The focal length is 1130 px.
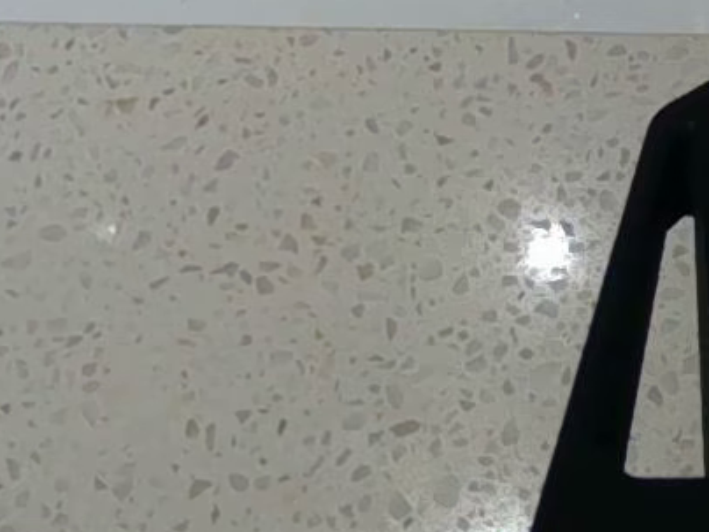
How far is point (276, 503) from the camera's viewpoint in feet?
0.721

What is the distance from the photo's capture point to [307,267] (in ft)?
0.775

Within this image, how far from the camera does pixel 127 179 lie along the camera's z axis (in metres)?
0.258

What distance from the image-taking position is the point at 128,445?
0.234 meters

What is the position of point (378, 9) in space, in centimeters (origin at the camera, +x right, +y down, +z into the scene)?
(0.9, -9.4, 42.1)

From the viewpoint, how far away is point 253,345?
0.233 meters

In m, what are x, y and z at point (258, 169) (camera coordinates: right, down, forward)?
(-0.019, -0.021, 0.250)

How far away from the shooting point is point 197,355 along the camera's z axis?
23.6 cm

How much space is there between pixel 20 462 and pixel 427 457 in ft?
0.259

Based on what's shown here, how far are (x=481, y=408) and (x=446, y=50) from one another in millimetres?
84

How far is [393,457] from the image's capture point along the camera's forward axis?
0.706ft

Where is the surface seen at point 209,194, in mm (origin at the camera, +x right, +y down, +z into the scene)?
(-28, -15, 250)

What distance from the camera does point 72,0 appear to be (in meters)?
0.467

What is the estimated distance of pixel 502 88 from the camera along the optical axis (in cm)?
24.2
